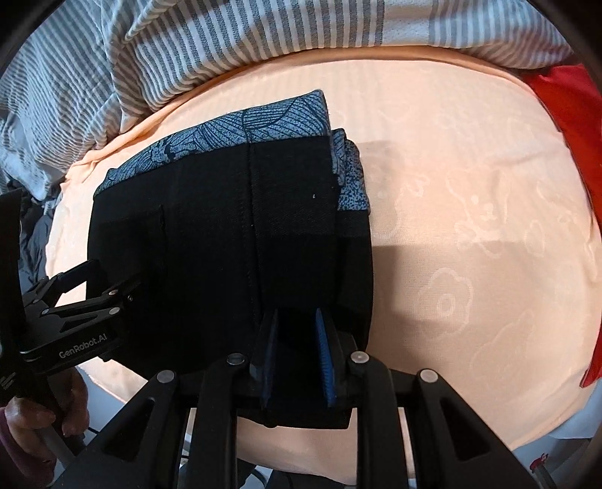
**Could you figure out which of the point at x=390, y=374 and the point at x=129, y=273 is farther away?**
the point at x=129, y=273

**Camera-to-point at x=296, y=128 range?**
3.8 inches

**Which one is closer to the lens, the point at x=299, y=449 or the point at x=346, y=261, in this image?**
the point at x=346, y=261

**Is the point at x=208, y=227 more than 10 inches from where the picture was taken? (Y/N)**
N

**Range to the point at x=216, y=328?**
4.6 inches

